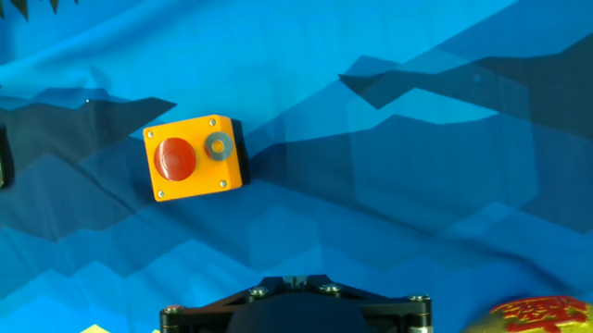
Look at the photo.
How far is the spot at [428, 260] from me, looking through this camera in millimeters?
424

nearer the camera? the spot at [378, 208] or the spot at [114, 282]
spot at [378, 208]

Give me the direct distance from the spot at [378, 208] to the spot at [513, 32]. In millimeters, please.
212

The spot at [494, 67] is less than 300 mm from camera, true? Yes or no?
no

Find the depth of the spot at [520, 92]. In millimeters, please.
400

